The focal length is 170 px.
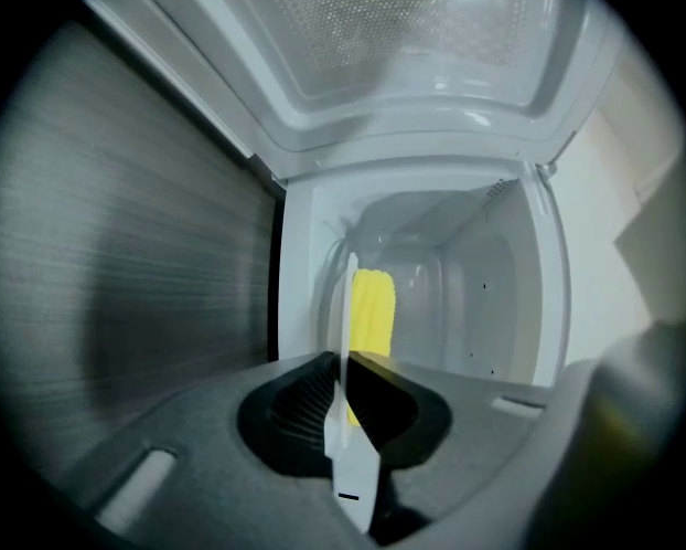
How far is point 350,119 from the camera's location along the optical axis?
7.8 cm

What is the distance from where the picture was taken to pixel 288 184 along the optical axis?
132 mm

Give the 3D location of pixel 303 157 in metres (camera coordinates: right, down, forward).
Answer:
(-0.028, -0.085, 0.104)

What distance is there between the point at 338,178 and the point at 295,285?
0.093m

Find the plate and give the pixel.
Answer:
(352,480)

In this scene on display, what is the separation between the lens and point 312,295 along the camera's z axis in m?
0.129

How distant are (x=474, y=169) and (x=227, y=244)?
192mm

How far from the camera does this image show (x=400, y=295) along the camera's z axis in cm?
35.9

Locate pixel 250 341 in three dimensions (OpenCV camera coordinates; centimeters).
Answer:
(-7.4, 5.4, 11.8)

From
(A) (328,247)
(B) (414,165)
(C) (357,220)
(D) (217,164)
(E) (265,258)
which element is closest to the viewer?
(D) (217,164)

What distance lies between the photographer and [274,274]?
5.85 inches

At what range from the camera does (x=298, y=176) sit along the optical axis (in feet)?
0.418

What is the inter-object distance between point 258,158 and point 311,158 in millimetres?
40

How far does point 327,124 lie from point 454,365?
36.9 centimetres

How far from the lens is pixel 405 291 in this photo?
1.174 feet

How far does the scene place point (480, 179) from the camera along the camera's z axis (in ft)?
0.337

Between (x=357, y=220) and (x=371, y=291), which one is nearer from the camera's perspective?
(x=371, y=291)

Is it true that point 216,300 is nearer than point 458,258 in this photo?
Yes

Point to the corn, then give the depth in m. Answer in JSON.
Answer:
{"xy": [373, 315], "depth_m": 0.142}
